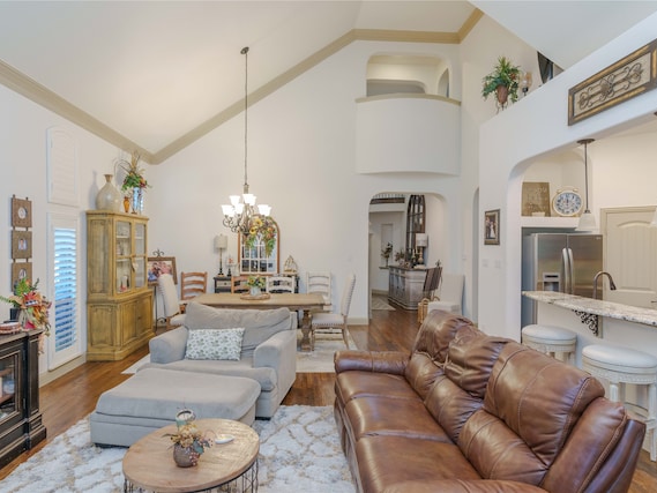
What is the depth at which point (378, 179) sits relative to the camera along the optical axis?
24.6 feet

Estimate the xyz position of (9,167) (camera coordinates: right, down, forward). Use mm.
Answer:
(-2980, -734, 3571)

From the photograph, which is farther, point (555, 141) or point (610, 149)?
point (610, 149)

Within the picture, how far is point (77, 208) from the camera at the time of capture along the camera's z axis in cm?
475

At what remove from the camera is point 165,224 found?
7203 millimetres

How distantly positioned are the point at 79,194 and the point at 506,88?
5531 mm

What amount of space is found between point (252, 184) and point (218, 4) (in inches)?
128

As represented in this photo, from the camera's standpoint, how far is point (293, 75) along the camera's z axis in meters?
7.26

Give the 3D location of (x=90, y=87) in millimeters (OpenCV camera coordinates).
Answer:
(-2730, -1826, 4416)

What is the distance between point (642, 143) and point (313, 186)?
15.7 feet

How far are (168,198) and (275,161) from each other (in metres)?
2.11

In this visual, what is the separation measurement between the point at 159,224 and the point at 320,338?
144 inches

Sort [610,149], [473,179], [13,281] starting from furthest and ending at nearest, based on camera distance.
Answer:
[473,179] > [610,149] > [13,281]

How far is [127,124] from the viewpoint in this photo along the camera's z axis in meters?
5.63

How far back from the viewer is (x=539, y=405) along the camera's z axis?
1678 millimetres

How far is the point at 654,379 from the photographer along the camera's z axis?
2.79 metres

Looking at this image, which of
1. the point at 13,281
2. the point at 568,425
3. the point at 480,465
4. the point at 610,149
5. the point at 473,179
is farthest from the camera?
the point at 473,179

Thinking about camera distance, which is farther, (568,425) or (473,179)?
(473,179)

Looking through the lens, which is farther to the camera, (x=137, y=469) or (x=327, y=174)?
(x=327, y=174)

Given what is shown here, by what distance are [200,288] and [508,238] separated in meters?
5.16

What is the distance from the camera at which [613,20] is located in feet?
11.7

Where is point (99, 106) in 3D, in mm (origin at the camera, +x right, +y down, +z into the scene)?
(-2880, -1758, 4852)

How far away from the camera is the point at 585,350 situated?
3018 millimetres
